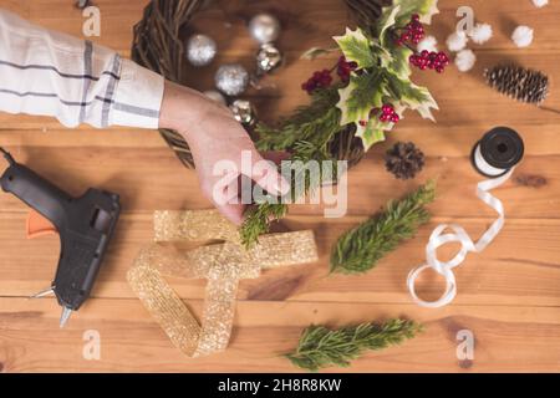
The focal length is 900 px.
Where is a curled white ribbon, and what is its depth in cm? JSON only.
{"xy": [463, 243], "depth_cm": 104.1}
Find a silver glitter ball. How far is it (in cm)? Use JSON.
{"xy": [232, 80], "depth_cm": 104.4}
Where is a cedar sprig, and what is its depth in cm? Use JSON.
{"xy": [303, 149], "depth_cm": 93.0}
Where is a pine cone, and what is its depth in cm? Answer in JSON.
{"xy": [519, 82], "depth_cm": 104.0}
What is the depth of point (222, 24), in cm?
108.7
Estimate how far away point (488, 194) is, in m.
1.045
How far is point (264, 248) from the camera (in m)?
1.064
